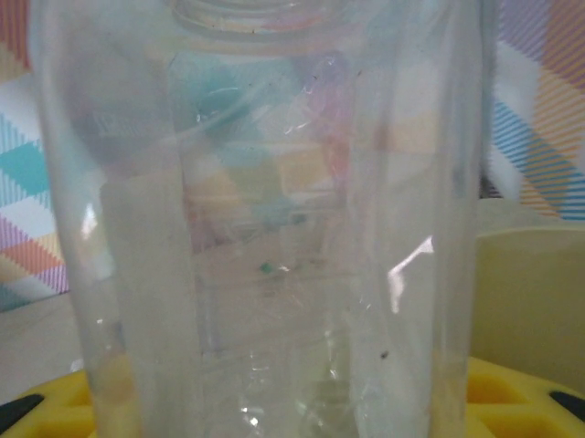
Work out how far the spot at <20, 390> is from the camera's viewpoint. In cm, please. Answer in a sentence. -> Looking through the camera, the spot at <20, 390> is about 68.7 centimetres away.
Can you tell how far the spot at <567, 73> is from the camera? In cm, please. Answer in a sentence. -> The spot at <567, 73> sits 37.3 centimetres from the camera.
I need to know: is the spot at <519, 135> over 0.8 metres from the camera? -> No.
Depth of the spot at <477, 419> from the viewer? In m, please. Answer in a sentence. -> Relative to the camera, the spot at <477, 419> sits at a depth of 0.055 metres.
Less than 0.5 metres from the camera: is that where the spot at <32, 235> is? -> No.
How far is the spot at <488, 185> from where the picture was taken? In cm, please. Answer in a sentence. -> In camera coordinates, the spot at <488, 185> has a depth of 66.1 centimetres.
